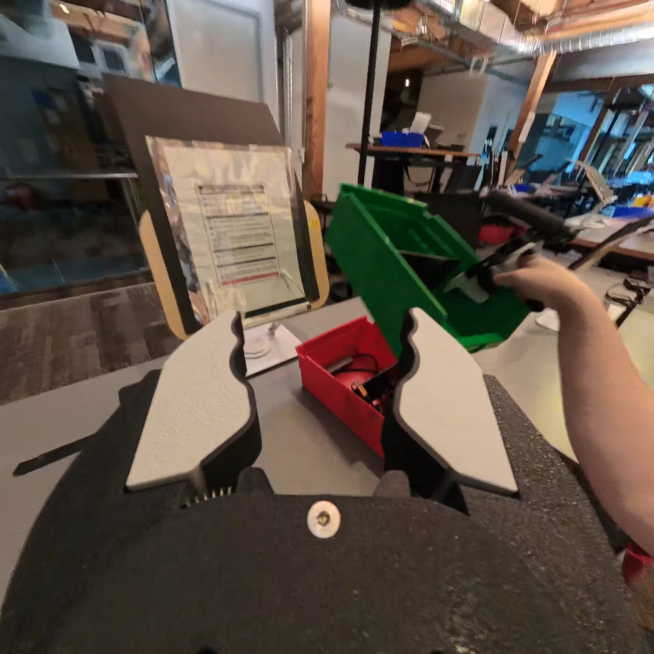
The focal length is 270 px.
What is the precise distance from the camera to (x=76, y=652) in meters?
0.036

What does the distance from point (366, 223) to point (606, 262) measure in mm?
1918

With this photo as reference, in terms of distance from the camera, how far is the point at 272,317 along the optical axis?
557mm

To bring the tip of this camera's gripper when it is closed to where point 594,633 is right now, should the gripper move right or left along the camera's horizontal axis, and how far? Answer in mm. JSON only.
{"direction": "right", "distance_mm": 41}

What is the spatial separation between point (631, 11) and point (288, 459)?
6.584m

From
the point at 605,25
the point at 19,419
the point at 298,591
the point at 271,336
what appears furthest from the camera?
the point at 605,25

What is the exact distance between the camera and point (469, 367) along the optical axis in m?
0.091

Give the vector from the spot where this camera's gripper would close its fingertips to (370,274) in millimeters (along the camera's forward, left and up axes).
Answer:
(245, -63, 66)

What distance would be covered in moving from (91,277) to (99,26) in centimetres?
314.6

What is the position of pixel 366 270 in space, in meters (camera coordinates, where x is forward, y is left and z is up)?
(0.396, -0.056, 0.082)

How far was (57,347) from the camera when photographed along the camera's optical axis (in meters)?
1.736

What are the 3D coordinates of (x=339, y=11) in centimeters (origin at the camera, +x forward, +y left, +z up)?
(304.6, -13.8, 350.7)

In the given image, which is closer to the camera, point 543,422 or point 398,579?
point 398,579

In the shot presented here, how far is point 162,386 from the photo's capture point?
81 millimetres

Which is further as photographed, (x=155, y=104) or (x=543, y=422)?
(x=543, y=422)

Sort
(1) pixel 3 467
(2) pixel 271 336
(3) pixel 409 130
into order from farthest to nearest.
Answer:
(3) pixel 409 130 > (2) pixel 271 336 > (1) pixel 3 467

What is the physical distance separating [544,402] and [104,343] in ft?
7.428

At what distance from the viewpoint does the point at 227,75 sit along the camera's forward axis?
321.9 centimetres

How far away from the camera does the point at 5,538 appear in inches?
13.31

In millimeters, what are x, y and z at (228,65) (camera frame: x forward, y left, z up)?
(3182, 1140, 3036)

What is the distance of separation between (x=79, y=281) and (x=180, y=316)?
2.860 m

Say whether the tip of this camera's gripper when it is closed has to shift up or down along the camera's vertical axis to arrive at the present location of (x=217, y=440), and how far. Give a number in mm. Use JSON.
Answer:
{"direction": "down", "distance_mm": 36}

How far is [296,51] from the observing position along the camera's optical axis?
3791mm

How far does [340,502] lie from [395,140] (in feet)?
9.170

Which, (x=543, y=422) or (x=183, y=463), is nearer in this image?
(x=183, y=463)

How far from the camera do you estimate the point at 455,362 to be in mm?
93

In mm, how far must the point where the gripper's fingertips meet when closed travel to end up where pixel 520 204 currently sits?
413
